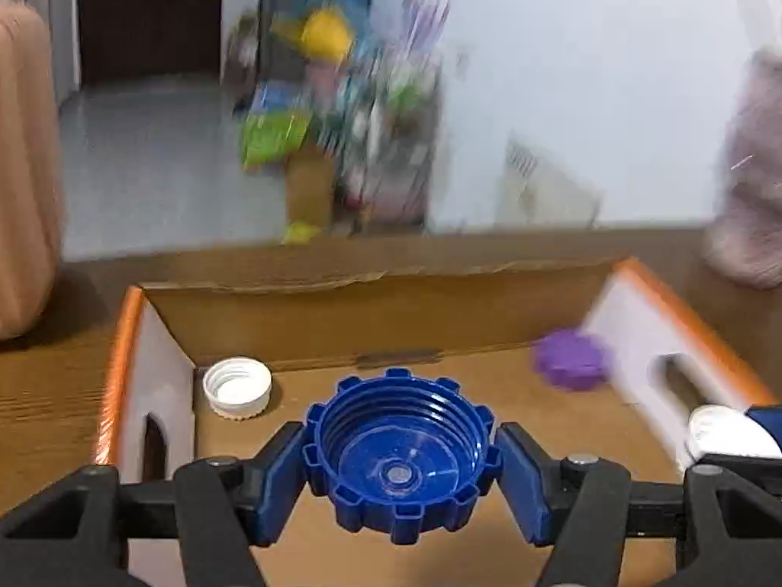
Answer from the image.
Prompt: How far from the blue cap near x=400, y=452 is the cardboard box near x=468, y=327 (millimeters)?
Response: 253 mm

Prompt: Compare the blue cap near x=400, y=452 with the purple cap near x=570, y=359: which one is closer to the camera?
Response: the blue cap

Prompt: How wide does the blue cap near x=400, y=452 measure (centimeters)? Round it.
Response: 4 cm

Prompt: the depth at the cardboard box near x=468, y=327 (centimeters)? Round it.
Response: 39 cm

